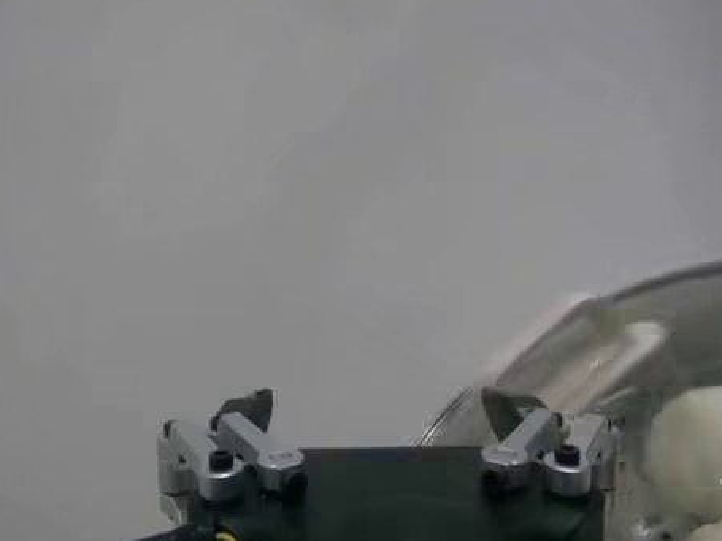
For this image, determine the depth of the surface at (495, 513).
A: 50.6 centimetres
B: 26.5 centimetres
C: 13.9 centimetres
C

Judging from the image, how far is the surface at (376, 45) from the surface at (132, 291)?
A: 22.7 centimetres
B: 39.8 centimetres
B

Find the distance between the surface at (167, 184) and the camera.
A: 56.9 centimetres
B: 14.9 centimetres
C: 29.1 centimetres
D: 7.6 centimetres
A

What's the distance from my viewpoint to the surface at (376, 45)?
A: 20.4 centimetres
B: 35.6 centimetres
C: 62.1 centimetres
C

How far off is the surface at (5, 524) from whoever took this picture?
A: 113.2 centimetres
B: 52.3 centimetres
B

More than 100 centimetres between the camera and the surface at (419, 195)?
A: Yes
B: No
B

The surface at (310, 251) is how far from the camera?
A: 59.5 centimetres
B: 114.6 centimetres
A

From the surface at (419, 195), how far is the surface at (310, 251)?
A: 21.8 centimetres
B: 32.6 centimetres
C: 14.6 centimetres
C

